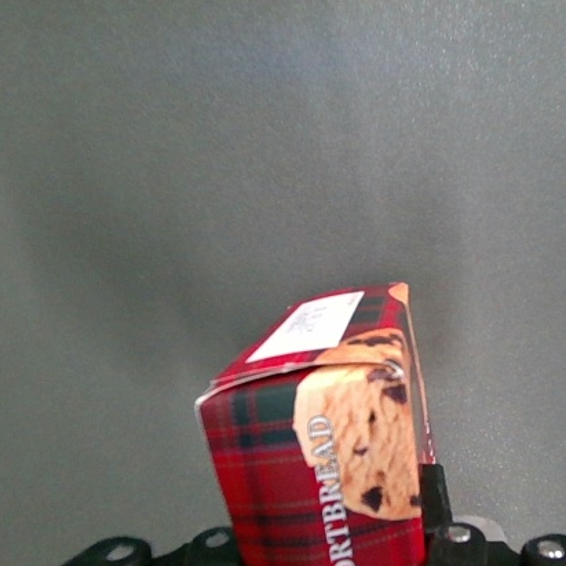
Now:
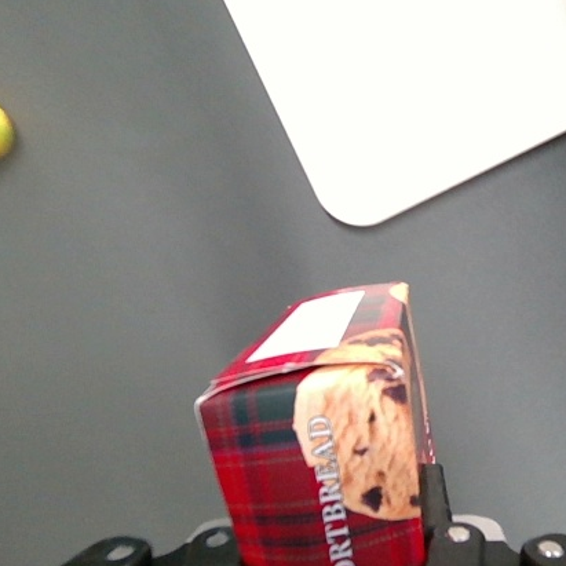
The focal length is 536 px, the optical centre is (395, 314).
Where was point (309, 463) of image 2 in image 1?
moved
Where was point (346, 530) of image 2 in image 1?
moved
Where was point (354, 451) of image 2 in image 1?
moved
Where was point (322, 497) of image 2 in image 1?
moved
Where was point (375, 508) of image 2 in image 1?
moved
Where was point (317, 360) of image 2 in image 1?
moved
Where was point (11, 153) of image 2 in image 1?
out of view
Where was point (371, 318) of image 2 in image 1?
moved
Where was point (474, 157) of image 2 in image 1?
out of view
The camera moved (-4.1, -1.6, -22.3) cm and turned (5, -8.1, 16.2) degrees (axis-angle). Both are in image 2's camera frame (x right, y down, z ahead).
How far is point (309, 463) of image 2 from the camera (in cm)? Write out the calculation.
In image 1: it moved, so can't triangulate
Depth ≈ 9.3 cm
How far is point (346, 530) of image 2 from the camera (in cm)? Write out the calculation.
In image 1: it moved, so can't triangulate
Depth ≈ 9.5 cm
